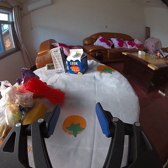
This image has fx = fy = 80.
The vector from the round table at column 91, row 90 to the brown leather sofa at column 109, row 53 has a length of one thousand eight hundred fifty millimetres.
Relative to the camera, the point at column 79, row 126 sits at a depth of one hundred fifty-four millimetres.
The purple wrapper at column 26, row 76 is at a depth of one hundred eighty-two millimetres.
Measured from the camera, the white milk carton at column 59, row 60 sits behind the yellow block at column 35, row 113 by two hundred millimetres.
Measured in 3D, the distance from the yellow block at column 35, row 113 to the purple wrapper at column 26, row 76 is one hundred eight millimetres.
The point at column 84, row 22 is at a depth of two thousand ninety-seven millimetres.
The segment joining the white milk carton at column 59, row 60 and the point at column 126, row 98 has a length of three hundred twenty-five millimetres.
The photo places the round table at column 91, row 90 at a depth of two hundred fifty-five millimetres.
